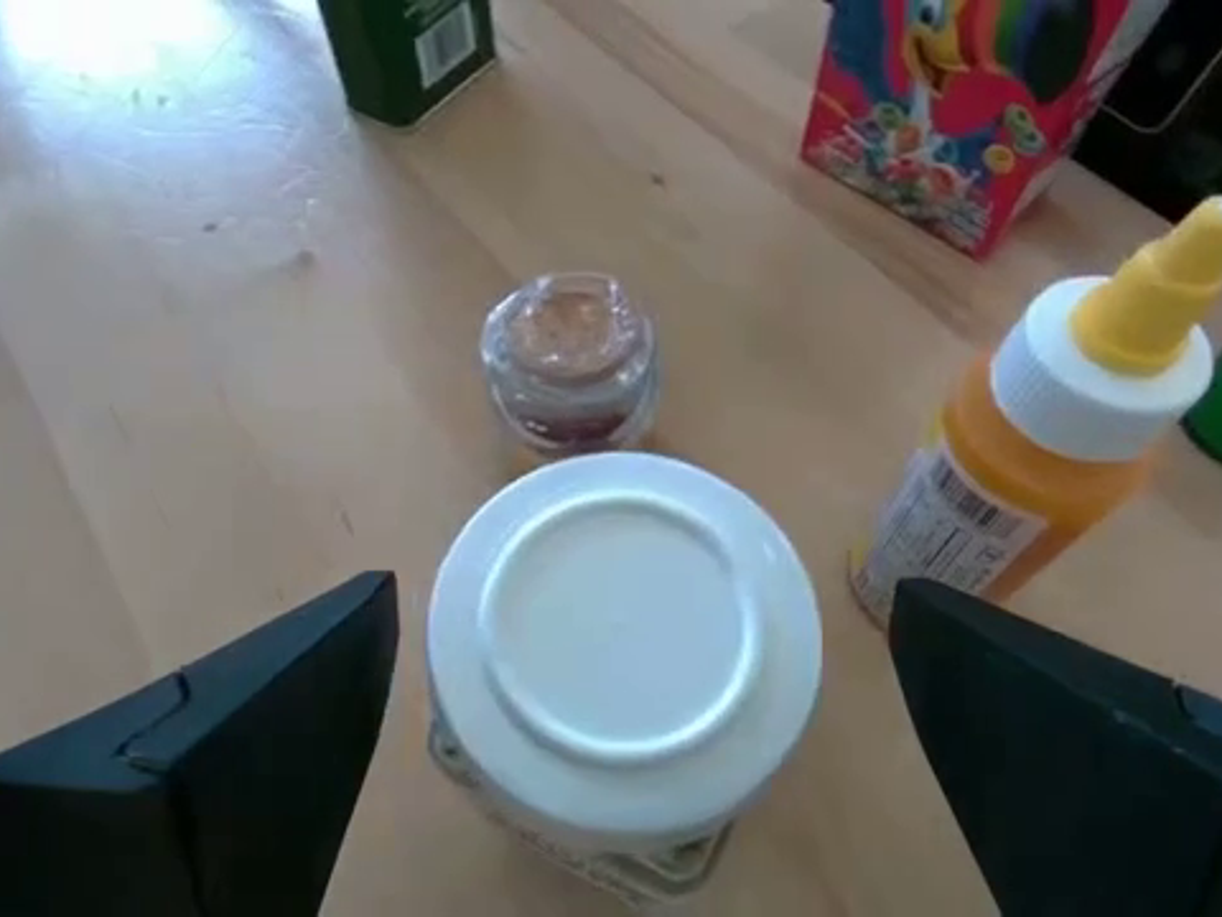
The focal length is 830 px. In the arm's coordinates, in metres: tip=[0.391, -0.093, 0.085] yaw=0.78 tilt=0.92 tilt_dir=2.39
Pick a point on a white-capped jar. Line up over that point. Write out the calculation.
White-capped jar: pixel (622, 615)
Where the gripper would land: (641, 610)
Error right in the picture ≈ -0.003 m
Error up in the picture ≈ -0.007 m
Picture right, in the arm's axes = (cos(yaw), sin(yaw)) = (cos(0.78), sin(0.78)) = (0.711, 0.703)
Picture up, in the arm's axes = (-sin(yaw), cos(yaw)) = (-0.703, 0.711)
Move = error right * picture right + error up * picture up = -0.003 * (0.711, 0.703) + (-0.007) * (-0.703, 0.711) = (0.003, -0.007) m
New position = tip + move = (0.391, -0.093) + (0.003, -0.007) = (0.394, -0.100) m
Distance to move = sqrt(0.003^2 + (-0.007)^2) = 0.008 m
Lined up to begin with (within 0.02 m)? 0.008 < 0.02, so yes
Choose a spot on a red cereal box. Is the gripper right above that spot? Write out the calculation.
Red cereal box: pixel (961, 80)
Where the gripper would land: (641, 610)
Error right in the picture ≈ 0.097 m
Error up in the picture ≈ 0.168 m
Picture right, in the arm's axes = (cos(yaw), sin(yaw)) = (cos(0.78), sin(0.78)) = (0.711, 0.703)
Picture up, in the arm's axes = (-sin(yaw), cos(yaw)) = (-0.703, 0.711)
Move = error right * picture right + error up * picture up = 0.097 * (0.711, 0.703) + 0.168 * (-0.703, 0.711) = (-0.049, 0.188) m
New position = tip + move = (0.391, -0.093) + (-0.049, 0.188) = (0.342, 0.095) m
Distance to move = sqrt((-0.049)^2 + 0.188^2) = 0.194 m
Lined up (within 0.02 m)? 0.194 >= 0.02, so no
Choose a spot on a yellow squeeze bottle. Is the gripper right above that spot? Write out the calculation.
Yellow squeeze bottle: pixel (1062, 406)
Where the gripper would land: (641, 610)
Error right in the picture ≈ 0.066 m
Error up in the picture ≈ 0.032 m
Picture right, in the arm's axes = (cos(yaw), sin(yaw)) = (cos(0.78), sin(0.78)) = (0.711, 0.703)
Picture up, in the arm's axes = (-sin(yaw), cos(yaw)) = (-0.703, 0.711)
Move = error right * picture right + error up * picture up = 0.066 * (0.711, 0.703) + 0.032 * (-0.703, 0.711) = (0.024, 0.069) m
New position = tip + move = (0.391, -0.093) + (0.024, 0.069) = (0.415, -0.024) m
Distance to move = sqrt(0.024^2 + 0.069^2) = 0.073 m
Lined up (within 0.02 m)? 0.073 >= 0.02, so no
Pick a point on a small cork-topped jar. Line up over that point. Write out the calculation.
Small cork-topped jar: pixel (571, 360)
Where the gripper would land: (641, 610)
Error right in the picture ≈ -0.011 m
Error up in the picture ≈ 0.070 m
Picture right, in the arm's axes = (cos(yaw), sin(yaw)) = (cos(0.78), sin(0.78)) = (0.711, 0.703)
Picture up, in the arm's axes = (-sin(yaw), cos(yaw)) = (-0.703, 0.711)
Move = error right * picture right + error up * picture up = -0.011 * (0.711, 0.703) + 0.070 * (-0.703, 0.711) = (-0.057, 0.042) m
New position = tip + move = (0.391, -0.093) + (-0.057, 0.042) = (0.334, -0.051) m
Distance to move = sqrt((-0.057)^2 + 0.042^2) = 0.071 m
Lined up to begin with (within 0.02 m)? 0.071 >= 0.02, so no
